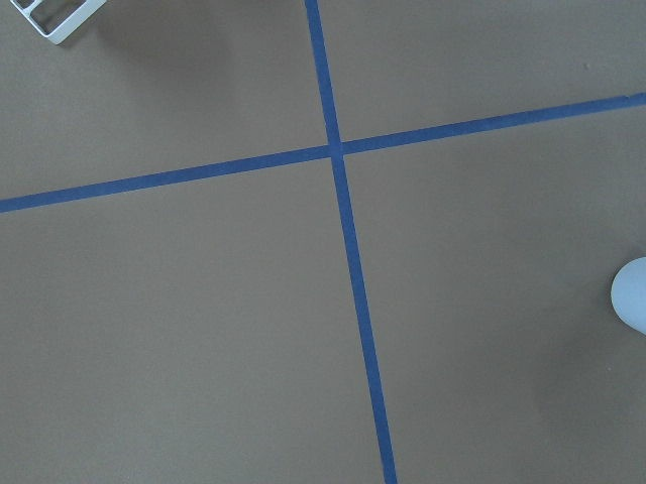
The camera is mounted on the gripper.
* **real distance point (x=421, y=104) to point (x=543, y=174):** 111 mm
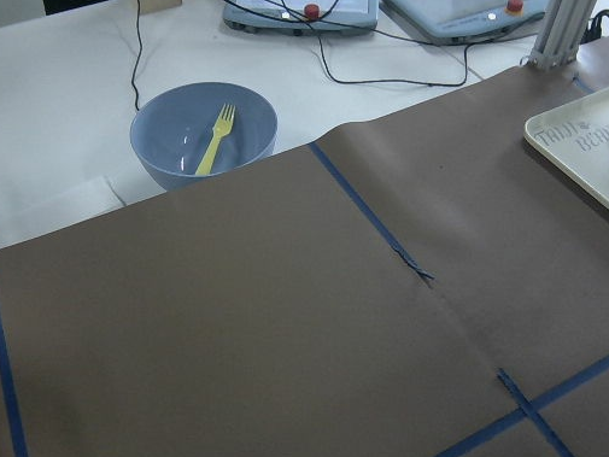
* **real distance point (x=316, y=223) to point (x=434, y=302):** 154 mm
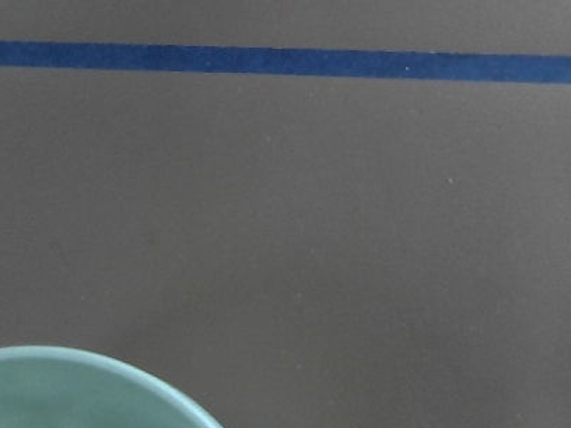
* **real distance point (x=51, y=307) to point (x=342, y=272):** 102 mm
